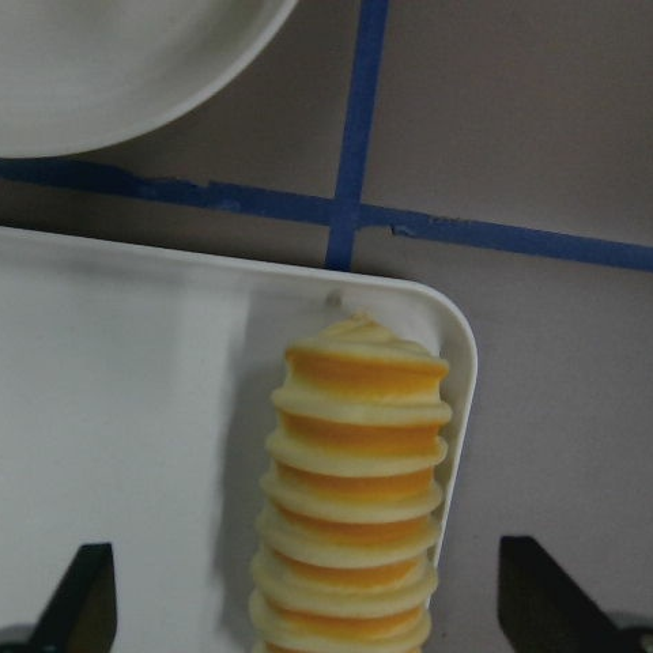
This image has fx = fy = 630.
In the camera image, which side of the cream tray at pixel (x=23, y=410) is the hand on: right or left?
Right
OK, so which way does the bread at pixel (x=355, y=505) need to be slid to line up with the gripper, left or right in this view?
Left
